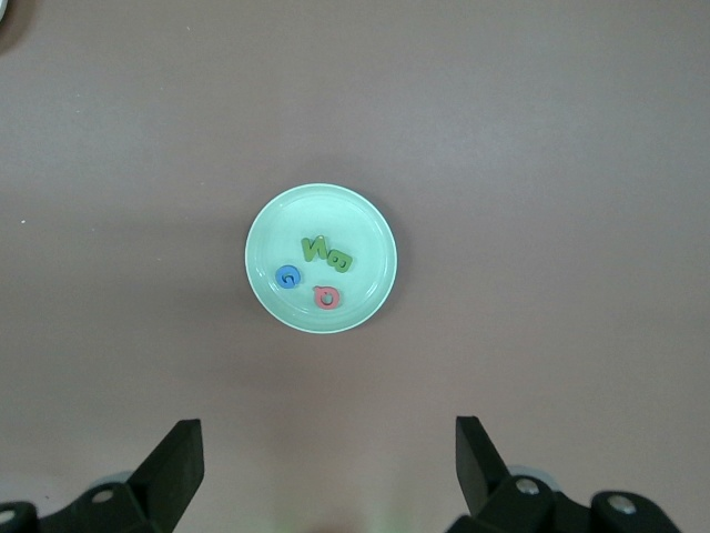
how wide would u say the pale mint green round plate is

197 mm

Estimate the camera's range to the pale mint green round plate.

576 mm

